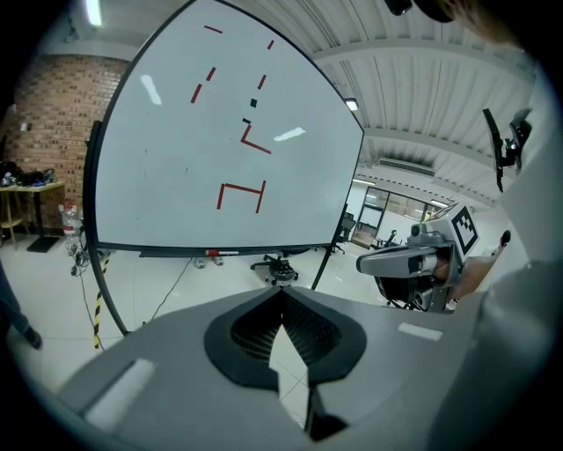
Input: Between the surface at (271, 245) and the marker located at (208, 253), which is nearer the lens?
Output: the marker located at (208, 253)
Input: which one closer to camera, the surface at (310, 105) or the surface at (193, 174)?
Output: the surface at (193, 174)
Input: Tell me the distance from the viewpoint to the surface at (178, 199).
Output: 31.3 cm
